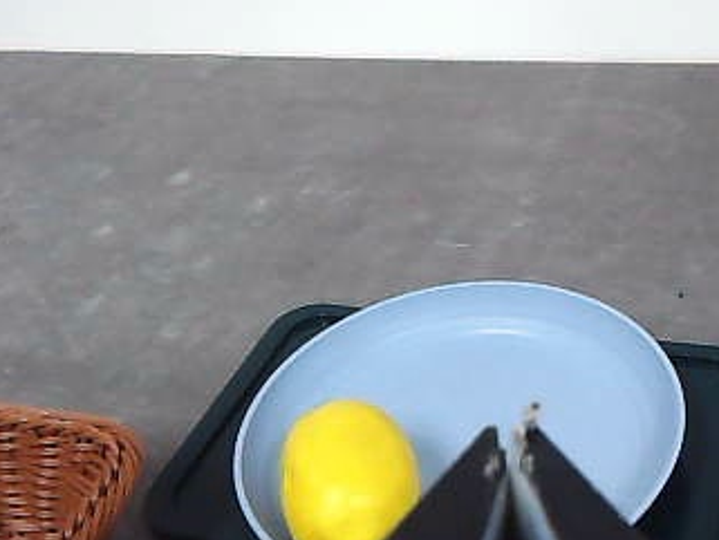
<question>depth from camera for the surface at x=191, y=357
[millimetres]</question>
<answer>The estimated depth of the surface at x=191, y=357 from the camera is 575 millimetres.</answer>
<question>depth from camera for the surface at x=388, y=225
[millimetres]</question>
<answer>The estimated depth of the surface at x=388, y=225 from the camera is 649 millimetres.</answer>
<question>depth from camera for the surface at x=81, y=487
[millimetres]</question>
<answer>The estimated depth of the surface at x=81, y=487 from the camera is 448 millimetres.</answer>
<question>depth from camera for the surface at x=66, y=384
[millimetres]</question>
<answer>The estimated depth of the surface at x=66, y=384 from the camera is 579 millimetres.</answer>
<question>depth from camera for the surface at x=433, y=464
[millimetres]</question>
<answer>The estimated depth of the surface at x=433, y=464 from the camera is 460 millimetres.</answer>
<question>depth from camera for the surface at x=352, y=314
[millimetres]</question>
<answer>The estimated depth of the surface at x=352, y=314 from the camera is 524 millimetres.</answer>
